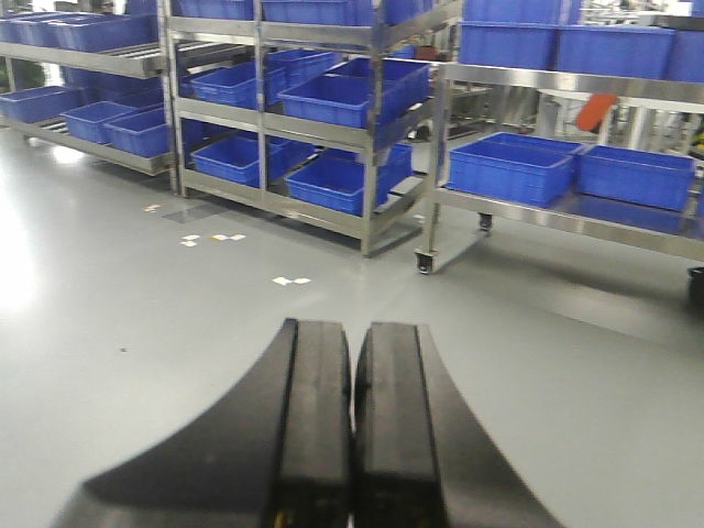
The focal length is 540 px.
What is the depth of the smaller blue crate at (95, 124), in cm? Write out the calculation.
Real size ≈ 40.2 cm
Edges: (70, 132), (132, 113)
Size in pixels = √((132 − 70)² + (132 − 113)²) = 65 px
Distance from the camera = focal length × real size ÷ size in pixels = 540 × 40.2 ÷ 65 = 334.0 cm
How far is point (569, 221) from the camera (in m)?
1.908
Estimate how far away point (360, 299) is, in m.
2.027
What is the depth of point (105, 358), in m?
1.631
